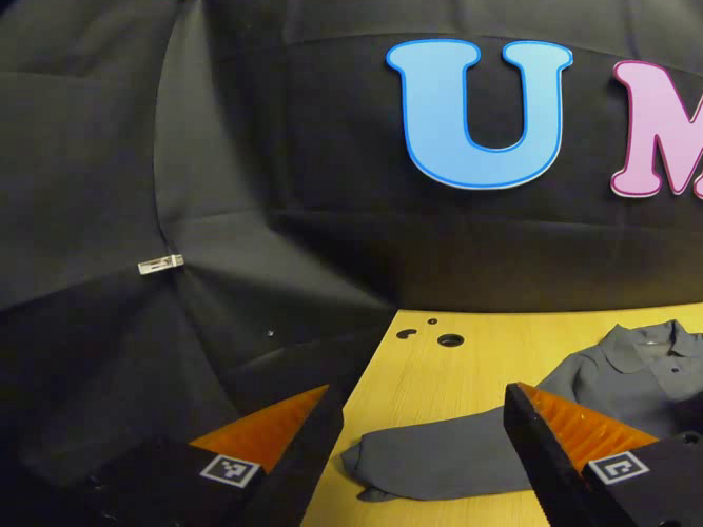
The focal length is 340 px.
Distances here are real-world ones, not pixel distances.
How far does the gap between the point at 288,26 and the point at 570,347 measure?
0.913 m

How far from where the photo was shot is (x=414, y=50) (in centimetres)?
47.2

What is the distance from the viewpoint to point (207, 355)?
677mm

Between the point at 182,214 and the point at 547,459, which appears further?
the point at 182,214

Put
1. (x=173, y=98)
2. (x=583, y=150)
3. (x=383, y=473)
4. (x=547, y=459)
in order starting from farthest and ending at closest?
(x=173, y=98), (x=583, y=150), (x=383, y=473), (x=547, y=459)

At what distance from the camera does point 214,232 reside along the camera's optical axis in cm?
65.8

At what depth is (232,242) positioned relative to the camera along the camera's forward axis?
26.75 inches

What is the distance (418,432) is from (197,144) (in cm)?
69.3

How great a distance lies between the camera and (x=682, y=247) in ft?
1.514

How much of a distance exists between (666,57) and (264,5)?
83.4cm

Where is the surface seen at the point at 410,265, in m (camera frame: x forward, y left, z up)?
(0.697, -0.123, -0.004)

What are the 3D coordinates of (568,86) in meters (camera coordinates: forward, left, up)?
(0.424, -0.366, 0.355)

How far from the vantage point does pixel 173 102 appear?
1.816 ft

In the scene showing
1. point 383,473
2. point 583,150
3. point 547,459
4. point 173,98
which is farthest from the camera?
point 173,98

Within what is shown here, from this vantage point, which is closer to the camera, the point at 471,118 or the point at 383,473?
the point at 383,473

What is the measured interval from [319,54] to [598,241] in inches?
27.35

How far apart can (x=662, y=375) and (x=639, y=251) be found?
310mm

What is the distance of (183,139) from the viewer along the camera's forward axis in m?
0.586

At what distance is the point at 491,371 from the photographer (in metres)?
0.520

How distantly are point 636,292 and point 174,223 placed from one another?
39.77 inches

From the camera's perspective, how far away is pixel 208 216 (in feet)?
2.119

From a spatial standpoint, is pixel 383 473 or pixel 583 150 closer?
pixel 383 473

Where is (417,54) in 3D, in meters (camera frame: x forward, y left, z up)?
(0.474, -0.096, 0.412)
